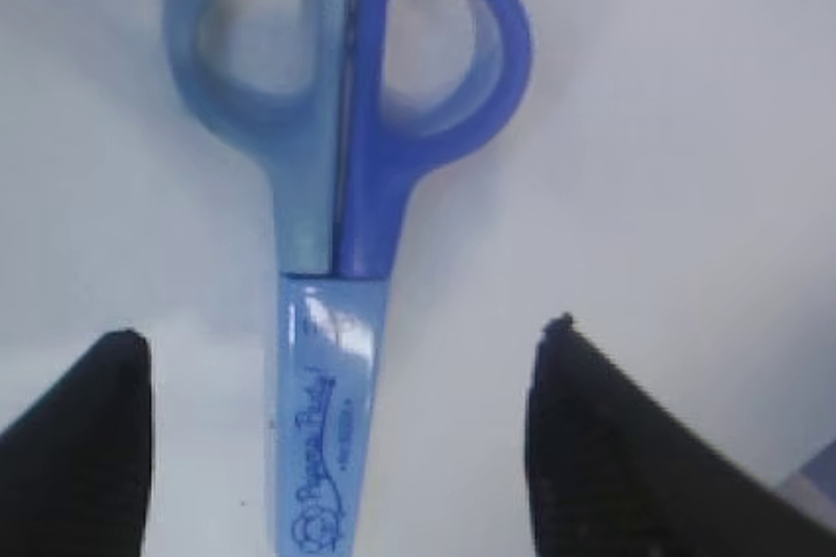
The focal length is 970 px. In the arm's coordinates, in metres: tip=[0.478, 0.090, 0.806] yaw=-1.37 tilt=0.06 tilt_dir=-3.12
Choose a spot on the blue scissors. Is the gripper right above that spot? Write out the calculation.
Blue scissors: pixel (343, 160)
Where the gripper would land: (342, 261)
Gap right in the image ≈ 0.000 m
Gap up in the image ≈ 0.016 m
Image right, in the arm's axes = (cos(yaw), sin(yaw)) = (cos(-1.37), sin(-1.37)) = (0.199, -0.980)
Image up, in the arm's axes = (-sin(yaw), cos(yaw)) = (0.980, 0.199)
Move = gap right × image right + gap up × image up = 0.000 × (0.199, -0.980) + 0.016 × (0.980, 0.199) = (0.016, 0.003) m
New position = tip + move = (0.478, 0.090) + (0.016, 0.003) = (0.494, 0.093) m
Length of the move = √(0.016² + 0.003²) = 0.016 m
Lined up (within 0.02 m)? 0.016 < 0.02, so yes
